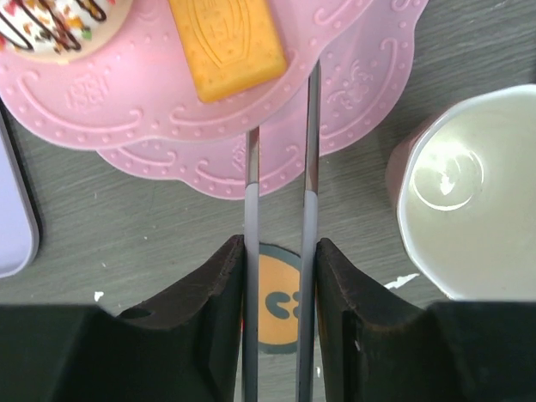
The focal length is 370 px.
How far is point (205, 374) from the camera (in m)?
0.078
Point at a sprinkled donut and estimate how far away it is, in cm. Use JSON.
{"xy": [39, 20], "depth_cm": 12.0}
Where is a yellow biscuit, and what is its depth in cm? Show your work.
Location: (223, 37)
Endpoints: (183, 47), (272, 19)
Span in pixels = √((272 - 183)² + (47 - 19)²) = 93 px
True span ≈ 3.3 cm
Distance from the camera = focal length · true span / span in pixels = 370 · 3.3 / 93 = 13.1 cm
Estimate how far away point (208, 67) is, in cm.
12.9
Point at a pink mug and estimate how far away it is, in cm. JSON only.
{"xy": [524, 191], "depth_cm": 17.8}
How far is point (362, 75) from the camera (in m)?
0.224
